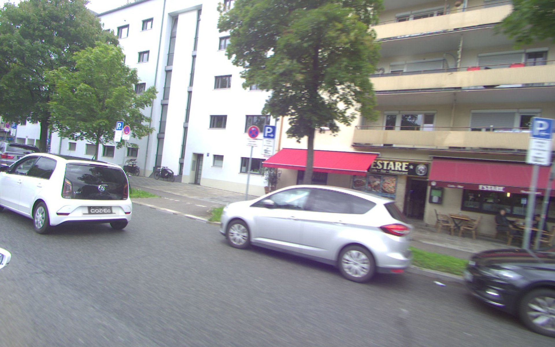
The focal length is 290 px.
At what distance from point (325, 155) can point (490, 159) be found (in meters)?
7.59

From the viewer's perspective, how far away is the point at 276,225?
5.84 m

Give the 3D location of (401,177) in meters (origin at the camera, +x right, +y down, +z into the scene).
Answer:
(6.46, -0.19, 15.01)

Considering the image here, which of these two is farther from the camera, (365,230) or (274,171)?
(274,171)

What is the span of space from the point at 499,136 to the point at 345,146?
23.0 ft

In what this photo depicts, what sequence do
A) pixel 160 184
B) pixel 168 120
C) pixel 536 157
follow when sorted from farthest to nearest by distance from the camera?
pixel 168 120, pixel 160 184, pixel 536 157

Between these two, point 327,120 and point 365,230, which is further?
point 327,120

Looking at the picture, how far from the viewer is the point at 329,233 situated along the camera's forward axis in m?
5.34

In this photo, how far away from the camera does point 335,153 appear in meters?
16.2

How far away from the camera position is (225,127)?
21.1 metres

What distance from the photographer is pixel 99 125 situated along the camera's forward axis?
47.1 ft

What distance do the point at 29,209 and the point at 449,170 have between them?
14.2m

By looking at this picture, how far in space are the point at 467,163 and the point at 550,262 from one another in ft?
33.9

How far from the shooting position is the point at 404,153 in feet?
48.1

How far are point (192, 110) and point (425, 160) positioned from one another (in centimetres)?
1708

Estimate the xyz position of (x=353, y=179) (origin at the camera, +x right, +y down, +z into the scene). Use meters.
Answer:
(4.27, -0.08, 16.22)

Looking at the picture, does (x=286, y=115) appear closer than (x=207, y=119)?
Yes

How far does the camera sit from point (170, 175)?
22517 millimetres

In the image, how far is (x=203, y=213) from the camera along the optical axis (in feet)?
35.5

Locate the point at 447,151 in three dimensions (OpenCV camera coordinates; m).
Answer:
(7.95, -1.35, 13.48)

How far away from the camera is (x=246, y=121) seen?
795 inches

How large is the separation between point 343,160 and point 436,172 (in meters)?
4.45

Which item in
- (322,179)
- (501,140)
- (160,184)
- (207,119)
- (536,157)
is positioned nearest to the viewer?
(536,157)
